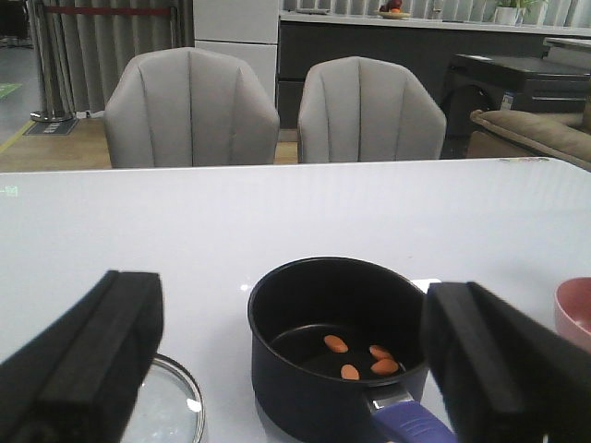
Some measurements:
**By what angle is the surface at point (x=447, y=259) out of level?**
0°

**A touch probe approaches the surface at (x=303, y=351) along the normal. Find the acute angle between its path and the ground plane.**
86°

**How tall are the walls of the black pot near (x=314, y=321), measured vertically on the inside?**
8 centimeters

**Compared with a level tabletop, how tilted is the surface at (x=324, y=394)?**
87°

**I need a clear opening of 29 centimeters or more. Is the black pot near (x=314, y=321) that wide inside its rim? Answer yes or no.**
no

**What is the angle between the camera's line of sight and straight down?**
62°

